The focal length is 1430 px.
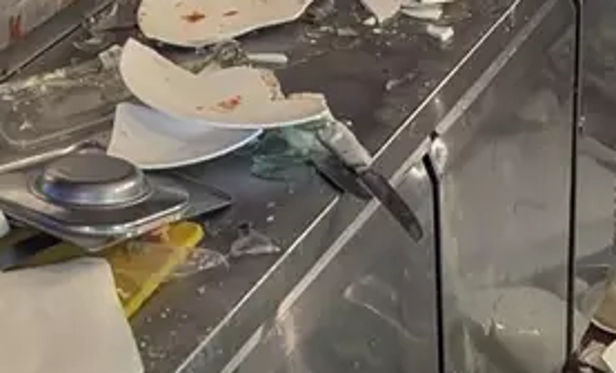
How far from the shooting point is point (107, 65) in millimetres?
1229

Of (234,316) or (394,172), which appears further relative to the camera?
(394,172)

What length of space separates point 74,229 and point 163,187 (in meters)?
0.09

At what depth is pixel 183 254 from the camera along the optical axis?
1004 millimetres

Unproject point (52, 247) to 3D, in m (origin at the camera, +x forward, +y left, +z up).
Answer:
(1.00, 0.17, -0.04)

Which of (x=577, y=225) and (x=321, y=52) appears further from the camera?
(x=577, y=225)

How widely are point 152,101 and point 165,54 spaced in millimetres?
121

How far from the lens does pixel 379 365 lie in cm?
121

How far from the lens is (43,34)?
49.9 inches

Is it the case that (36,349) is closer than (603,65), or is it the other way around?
(36,349)

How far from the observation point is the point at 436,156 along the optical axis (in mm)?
1232

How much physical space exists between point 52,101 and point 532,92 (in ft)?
1.65

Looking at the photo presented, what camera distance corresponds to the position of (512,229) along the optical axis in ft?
4.84

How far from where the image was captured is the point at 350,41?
1.28 m

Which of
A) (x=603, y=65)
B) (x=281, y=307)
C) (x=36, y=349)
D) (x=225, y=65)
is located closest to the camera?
(x=36, y=349)

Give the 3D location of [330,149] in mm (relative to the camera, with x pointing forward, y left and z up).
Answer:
(1103, -17, 28)

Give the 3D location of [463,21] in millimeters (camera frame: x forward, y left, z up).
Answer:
(1299, -141, 150)

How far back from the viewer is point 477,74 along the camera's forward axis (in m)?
1.27

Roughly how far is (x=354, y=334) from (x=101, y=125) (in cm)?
26

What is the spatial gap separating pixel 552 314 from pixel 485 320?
25cm

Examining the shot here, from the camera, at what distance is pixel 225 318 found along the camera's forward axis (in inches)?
37.6

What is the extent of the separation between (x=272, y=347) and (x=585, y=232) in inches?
31.1

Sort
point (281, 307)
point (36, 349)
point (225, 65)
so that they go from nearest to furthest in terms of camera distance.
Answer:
point (36, 349) → point (281, 307) → point (225, 65)
